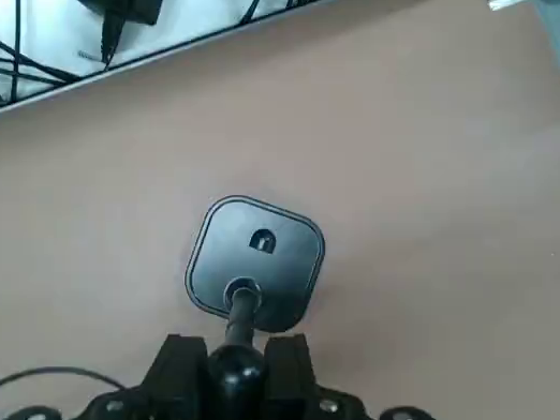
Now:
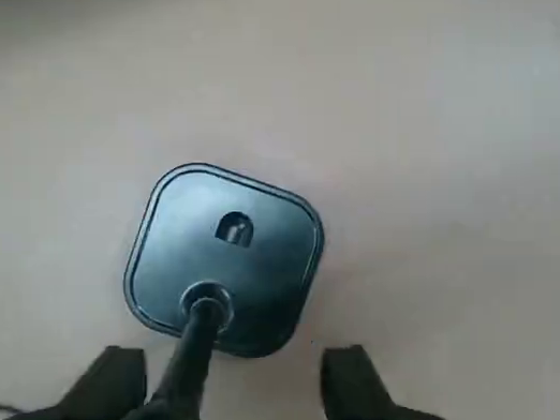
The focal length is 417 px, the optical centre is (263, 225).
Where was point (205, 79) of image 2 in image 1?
[241, 137]
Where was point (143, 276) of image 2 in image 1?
[198, 274]
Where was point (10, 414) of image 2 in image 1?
[101, 374]
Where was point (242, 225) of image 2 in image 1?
[268, 238]
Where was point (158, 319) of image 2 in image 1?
[209, 304]
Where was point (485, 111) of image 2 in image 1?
[438, 157]
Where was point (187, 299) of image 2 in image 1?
[229, 289]
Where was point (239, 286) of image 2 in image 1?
[266, 280]
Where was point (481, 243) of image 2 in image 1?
[438, 251]
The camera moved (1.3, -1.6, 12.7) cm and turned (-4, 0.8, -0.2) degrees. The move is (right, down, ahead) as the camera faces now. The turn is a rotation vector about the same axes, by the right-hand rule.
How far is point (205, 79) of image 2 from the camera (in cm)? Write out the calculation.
Same point in image 1: (241, 137)
Lens distortion: small
Without the rotation = (241, 137) rotated by (4, -0.8, 0.2) degrees = (235, 106)
Shift in x = 235 - 205 = 30 px
Pixels from centre = 235 - 263 = -28 px
Depth = (focal length · move right - pixels from centre · move ahead) / shift = (417 · 1.3 - (-28) · 12.7) / 30 = (542.1 - (-355.6)) / 30 = 897.7 / 30 = 29.9 cm
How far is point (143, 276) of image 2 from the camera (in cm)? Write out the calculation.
Same point in image 1: (198, 274)
Lens distortion: small
Without the rotation = (198, 274) rotated by (4, -0.8, 0.2) degrees = (192, 245)
Shift in x = 192 - 143 = 49 px
Pixels from centre = 192 - 263 = -71 px
Depth = (focal length · move right - pixels from centre · move ahead) / shift = (417 · 1.3 - (-71) · 12.7) / 49 = (542.1 - (-901.7)) / 49 = 1443.8 / 49 = 29.5 cm
